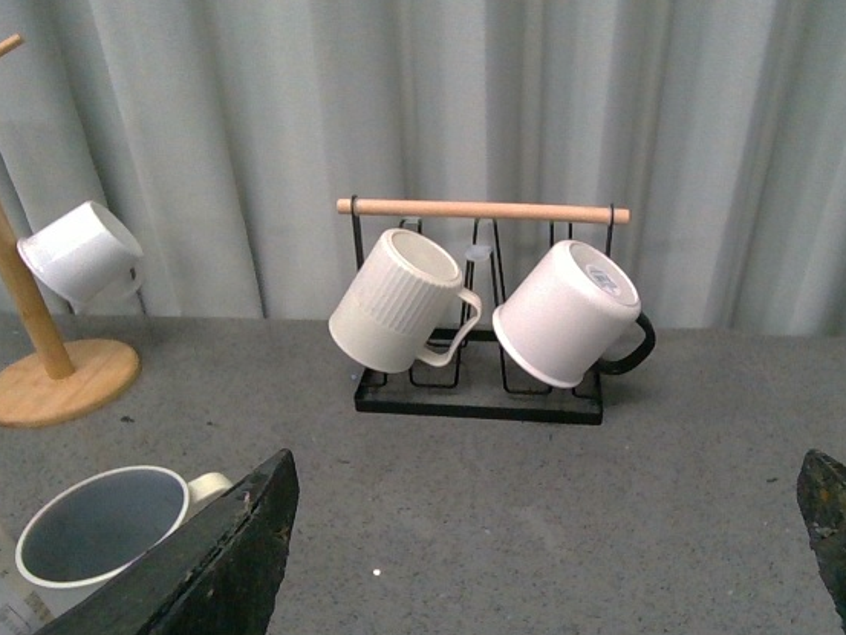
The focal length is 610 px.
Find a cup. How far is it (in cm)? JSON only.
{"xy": [401, 291], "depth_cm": 47.2}
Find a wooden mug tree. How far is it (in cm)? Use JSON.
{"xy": [65, 381], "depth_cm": 58.0}
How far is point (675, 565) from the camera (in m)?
0.413
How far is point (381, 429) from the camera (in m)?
0.534
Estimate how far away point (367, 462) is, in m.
0.497
